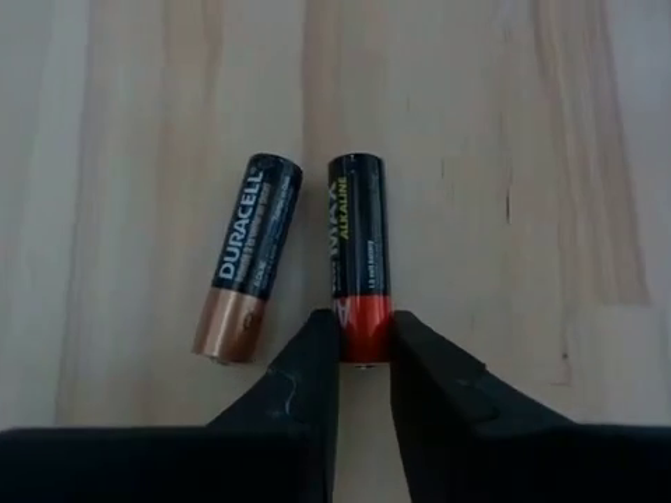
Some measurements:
Prompt: Please determine how far apart point (189, 123) and point (162, 71) are. Report lengths in m.
Response: Around 0.017 meters.

Prompt: If I'm looking through this camera, how far away is point (506, 176)? Report lengths in m.
Response: Around 0.125 meters.

Prompt: Give the depth of point (421, 271) relative to the camera. Report lengths in m.
Response: Around 0.117 meters.

Prompt: Please tell me the depth of point (38, 421) as seen from the camera. Report lengths in m.
Response: Around 0.100 meters.

